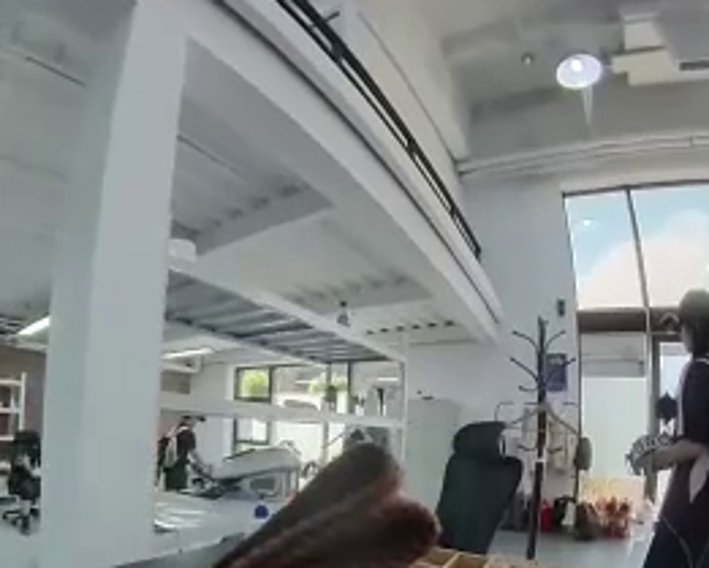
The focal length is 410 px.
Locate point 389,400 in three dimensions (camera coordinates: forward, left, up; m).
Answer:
(2.816, -0.264, -0.784)

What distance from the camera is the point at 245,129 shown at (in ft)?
6.323

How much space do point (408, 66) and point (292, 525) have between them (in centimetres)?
558.2

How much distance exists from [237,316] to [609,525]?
4.935m

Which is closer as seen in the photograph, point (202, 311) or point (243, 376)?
point (202, 311)

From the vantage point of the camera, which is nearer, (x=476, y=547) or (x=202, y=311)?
(x=476, y=547)

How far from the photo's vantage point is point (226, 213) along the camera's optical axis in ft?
10.739

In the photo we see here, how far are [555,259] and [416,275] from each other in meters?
3.113

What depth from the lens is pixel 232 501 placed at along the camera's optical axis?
1511 millimetres

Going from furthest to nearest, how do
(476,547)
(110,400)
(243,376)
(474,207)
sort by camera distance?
(474,207) → (243,376) → (476,547) → (110,400)

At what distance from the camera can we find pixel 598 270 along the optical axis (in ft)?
19.049

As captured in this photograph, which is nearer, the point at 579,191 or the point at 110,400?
the point at 110,400

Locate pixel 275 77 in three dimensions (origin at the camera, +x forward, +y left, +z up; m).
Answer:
(1.838, 0.302, 0.926)

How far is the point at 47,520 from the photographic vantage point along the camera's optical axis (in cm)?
73.7

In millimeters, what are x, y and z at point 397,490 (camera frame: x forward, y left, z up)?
(84, -11, -44)

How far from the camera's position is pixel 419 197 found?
3.176 meters

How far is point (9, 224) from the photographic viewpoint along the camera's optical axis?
2673 mm

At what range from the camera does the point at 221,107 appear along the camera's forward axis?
5.809 feet

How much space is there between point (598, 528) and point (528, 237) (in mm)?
3892

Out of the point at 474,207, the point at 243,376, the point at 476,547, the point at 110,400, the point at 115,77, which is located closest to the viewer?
the point at 110,400

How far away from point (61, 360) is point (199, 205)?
96.43 inches

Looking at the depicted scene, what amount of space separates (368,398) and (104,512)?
6.328 ft

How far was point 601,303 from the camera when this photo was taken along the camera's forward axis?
223.30 inches
